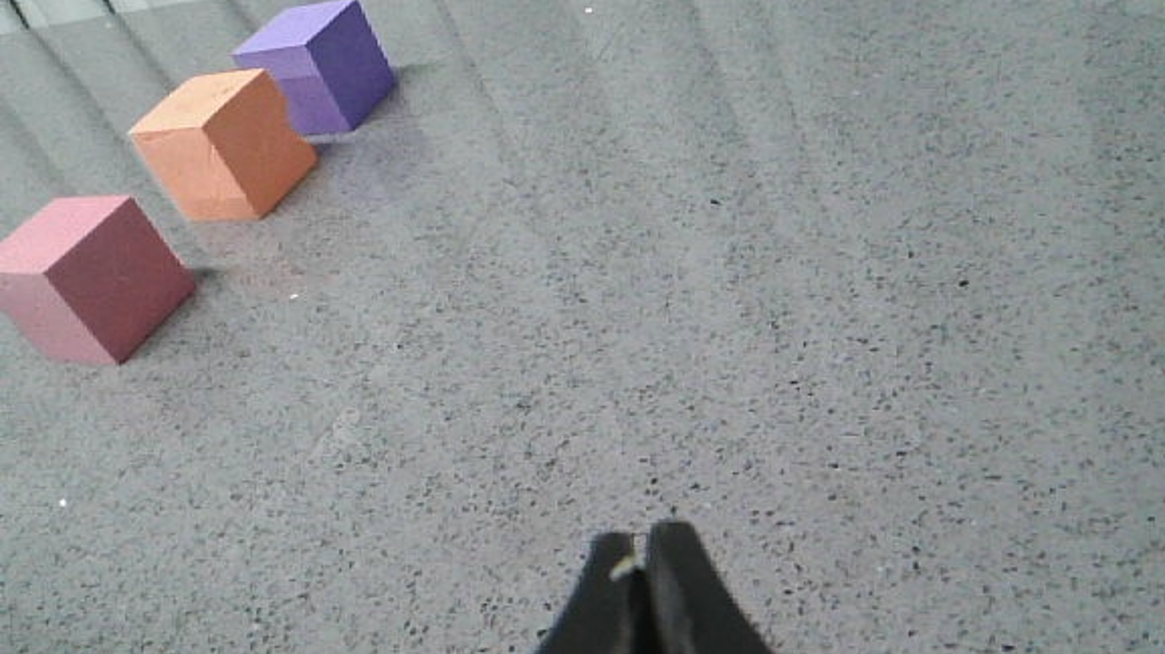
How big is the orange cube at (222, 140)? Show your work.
Physical size: about 8.6 cm
Opposite edges: (184, 85), (271, 209)
Apparent size = sqrt((271 - 184)^2 + (209 - 85)^2) = 151 px
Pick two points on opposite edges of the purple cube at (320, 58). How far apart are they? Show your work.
Physical size: about 7.9 cm
Opposite edges: (280, 14), (368, 112)
Apparent size = sqrt((368 - 280)^2 + (112 - 14)^2) = 132 px
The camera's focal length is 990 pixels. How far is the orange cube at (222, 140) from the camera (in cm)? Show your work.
Distance from the camera = focal length * physical size / apparent size = 990 * 8.6 / 151 = 56.4 cm
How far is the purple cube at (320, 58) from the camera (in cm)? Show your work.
Distance from the camera = focal length * physical size / apparent size = 990 * 7.9 / 132 = 59.2 cm
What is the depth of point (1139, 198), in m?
0.37
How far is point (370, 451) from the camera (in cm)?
38.5
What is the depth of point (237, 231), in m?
0.56
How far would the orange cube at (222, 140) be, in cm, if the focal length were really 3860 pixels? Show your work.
Distance from the camera = focal length * physical size / apparent size = 3860 * 8.6 / 151 = 219.8 cm
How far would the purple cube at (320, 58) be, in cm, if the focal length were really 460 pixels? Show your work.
Distance from the camera = focal length * physical size / apparent size = 460 * 7.9 / 132 = 27.5 cm
